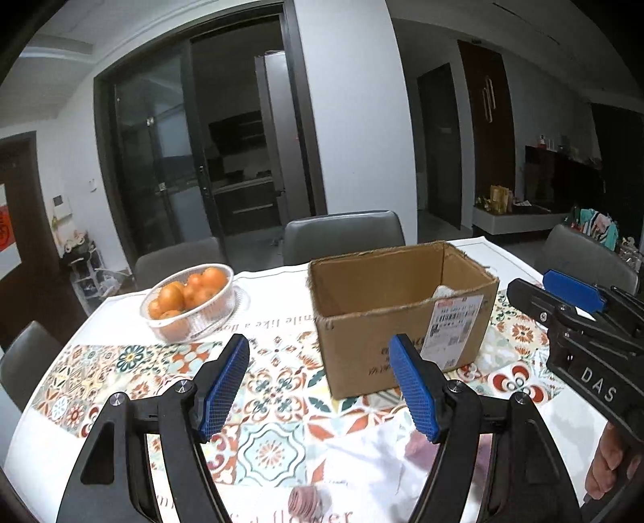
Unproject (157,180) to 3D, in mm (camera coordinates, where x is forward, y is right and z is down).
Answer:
(1373, -1129, -652)

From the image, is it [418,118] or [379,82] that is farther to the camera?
[418,118]

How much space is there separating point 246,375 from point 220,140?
11.667ft

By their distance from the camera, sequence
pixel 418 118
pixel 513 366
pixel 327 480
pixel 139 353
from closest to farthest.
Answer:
pixel 327 480
pixel 513 366
pixel 139 353
pixel 418 118

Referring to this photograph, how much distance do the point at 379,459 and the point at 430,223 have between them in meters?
3.228

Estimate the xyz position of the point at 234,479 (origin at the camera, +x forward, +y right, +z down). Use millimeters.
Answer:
(213, -104, 254)

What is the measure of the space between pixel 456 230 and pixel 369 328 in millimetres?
2962

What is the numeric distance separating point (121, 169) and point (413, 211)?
6.977ft

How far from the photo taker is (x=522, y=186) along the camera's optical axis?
203.5 centimetres

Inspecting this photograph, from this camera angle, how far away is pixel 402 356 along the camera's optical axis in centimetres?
9.7

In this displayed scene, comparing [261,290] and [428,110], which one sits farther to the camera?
[428,110]

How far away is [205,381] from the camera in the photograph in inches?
3.06

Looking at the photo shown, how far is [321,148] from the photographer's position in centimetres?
128.8

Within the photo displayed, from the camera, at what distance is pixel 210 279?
0.556m

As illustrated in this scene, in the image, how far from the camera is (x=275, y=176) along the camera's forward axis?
5.240ft

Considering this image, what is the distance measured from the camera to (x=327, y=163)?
133.3 centimetres

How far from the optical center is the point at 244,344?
111 mm

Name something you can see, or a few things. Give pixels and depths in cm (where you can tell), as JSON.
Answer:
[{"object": "open cardboard box", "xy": [403, 322], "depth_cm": 25.2}, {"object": "small pink roll", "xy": [308, 501]}]
